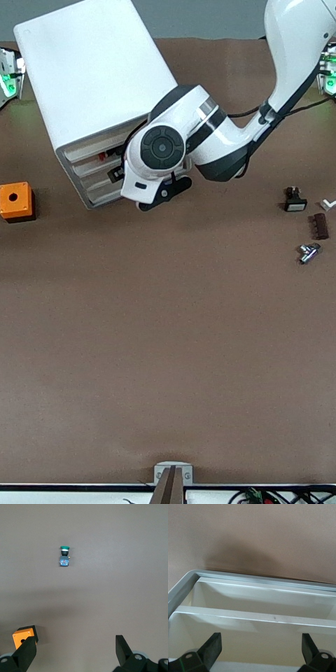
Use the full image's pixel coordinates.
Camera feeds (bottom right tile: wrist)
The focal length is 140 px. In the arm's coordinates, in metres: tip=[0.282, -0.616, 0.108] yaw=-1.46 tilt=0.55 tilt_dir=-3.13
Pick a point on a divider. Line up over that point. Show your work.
Divider: at (262, 621)
Going straight down, the gripper lands at: (263, 626)
Offset right in the image ≈ -0.002 m
Offset up in the image ≈ 0.010 m
Image right, in the arm's axes = (cos(yaw), sin(yaw)) = (cos(-1.46), sin(-1.46)) = (0.111, -0.994)
Image up, in the arm's axes = (-sin(yaw), cos(yaw)) = (0.994, 0.111)
Move = offset right × image right + offset up × image up = -0.002 × (0.111, -0.994) + 0.010 × (0.994, 0.111) = (0.010, 0.003) m
Target = tip + move = (0.282, -0.616) + (0.010, 0.003) = (0.292, -0.613) m
Distance to move = √(0.010² + 0.003²) = 0.010 m
Lined up to begin with (within 0.02 m)? 0.010 < 0.02, so yes
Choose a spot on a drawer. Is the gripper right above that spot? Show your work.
Drawer: at (262, 578)
Going straight down, the gripper lands at: (263, 626)
Offset right in the image ≈ -0.010 m
Offset up in the image ≈ 0.022 m
Image right, in the arm's axes = (cos(yaw), sin(yaw)) = (cos(-1.46), sin(-1.46)) = (0.111, -0.994)
Image up, in the arm's axes = (-sin(yaw), cos(yaw)) = (0.994, 0.111)
Move = offset right × image right + offset up × image up = -0.010 × (0.111, -0.994) + 0.022 × (0.994, 0.111) = (0.021, 0.012) m
Target = tip + move = (0.282, -0.616) + (0.021, 0.012) = (0.303, -0.604) m
Distance to move = √(0.021² + 0.012²) = 0.024 m
Lined up (within 0.02 m)? 0.024 ≥ 0.02, so no
